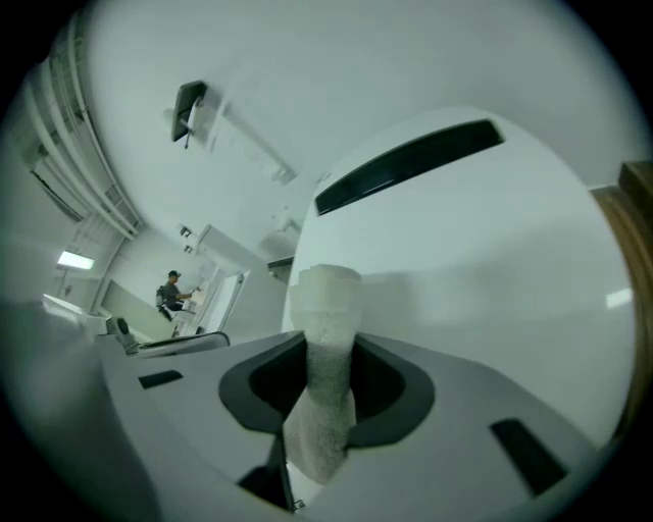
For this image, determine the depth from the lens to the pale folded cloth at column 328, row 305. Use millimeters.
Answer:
87 mm
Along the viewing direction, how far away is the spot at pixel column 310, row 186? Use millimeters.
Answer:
593 mm
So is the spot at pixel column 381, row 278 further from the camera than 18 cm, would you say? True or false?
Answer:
False
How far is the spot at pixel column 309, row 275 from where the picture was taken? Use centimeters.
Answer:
9.7 cm
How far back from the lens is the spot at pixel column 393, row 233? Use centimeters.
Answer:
14.9 cm
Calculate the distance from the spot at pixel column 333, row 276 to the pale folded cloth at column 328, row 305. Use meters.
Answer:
0.018 m
